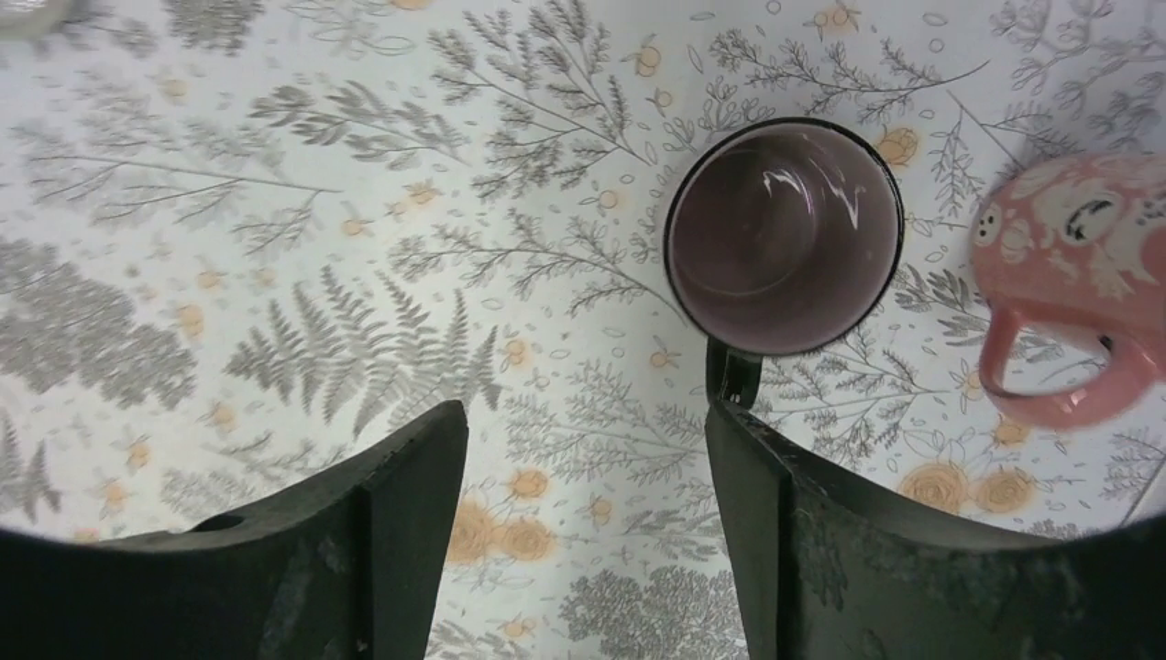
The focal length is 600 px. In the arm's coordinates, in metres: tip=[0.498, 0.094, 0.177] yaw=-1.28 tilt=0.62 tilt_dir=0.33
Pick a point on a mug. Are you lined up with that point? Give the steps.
Mug: pixel (1070, 226)
Where the gripper would land if lowered vertically: (598, 291)
Gap right in the picture ~ 0.190 m
Gap up in the picture ~ 0.038 m
Picture right, in the arm's axes = (cos(yaw), sin(yaw)) = (cos(-1.28), sin(-1.28)) = (0.287, -0.958)
Picture up, in the arm's axes = (-sin(yaw), cos(yaw)) = (0.958, 0.287)
Move = gap right * picture right + gap up * picture up = 0.190 * (0.287, -0.958) + 0.038 * (0.958, 0.287) = (0.091, -0.171) m
Goal = tip + move = (0.498, 0.094) + (0.091, -0.171) = (0.589, -0.077) m
Distance to move = sqrt(0.091**2 + (-0.171)**2) = 0.194 m
Lined up (within 0.02 m)? 0.194 >= 0.02, so no
